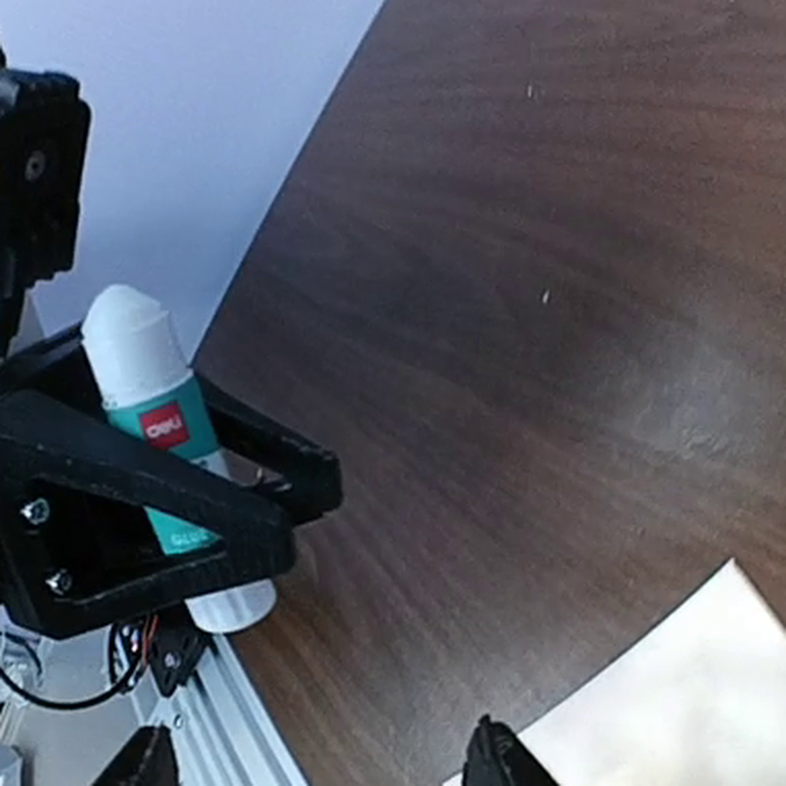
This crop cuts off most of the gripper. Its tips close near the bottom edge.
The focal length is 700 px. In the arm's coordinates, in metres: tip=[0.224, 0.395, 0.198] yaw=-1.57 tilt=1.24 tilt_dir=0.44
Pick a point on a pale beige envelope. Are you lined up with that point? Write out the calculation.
Pale beige envelope: at (708, 752)
Where the gripper would land if it went straight down: (749, 736)
Offset right in the image ≈ -0.016 m
Offset up in the image ≈ -0.002 m
Image right, in the arm's axes = (cos(yaw), sin(yaw)) = (cos(-1.57), sin(-1.57)) = (0.001, -1.000)
Image up, in the arm's axes = (-sin(yaw), cos(yaw)) = (1.000, 0.001)
Move = offset right × image right + offset up × image up = -0.016 × (0.001, -1.000) + (-0.002) × (1.000, 0.001) = (-0.002, 0.016) m
New position = tip + move = (0.224, 0.395) + (-0.002, 0.016) = (0.222, 0.411) m
Length of the move = √((-0.002)² + 0.016²) = 0.016 m
Lined up (within 0.02 m)? 0.016 < 0.02, so yes
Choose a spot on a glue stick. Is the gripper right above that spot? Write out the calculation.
Glue stick: at (151, 394)
Where the gripper would land if it went straight down: (749, 736)
Offset right in the image ≈ -0.038 m
Offset up in the image ≈ 0.080 m
Image right, in the arm's axes = (cos(yaw), sin(yaw)) = (cos(-1.57), sin(-1.57)) = (0.001, -1.000)
Image up, in the arm's axes = (-sin(yaw), cos(yaw)) = (1.000, 0.001)
Move = offset right × image right + offset up × image up = -0.038 × (0.001, -1.000) + 0.080 × (1.000, 0.001) = (0.080, 0.038) m
New position = tip + move = (0.224, 0.395) + (0.080, 0.038) = (0.304, 0.433) m
Length of the move = √(0.080² + 0.038²) = 0.089 m
Lined up (within 0.02 m)? 0.089 ≥ 0.02, so no
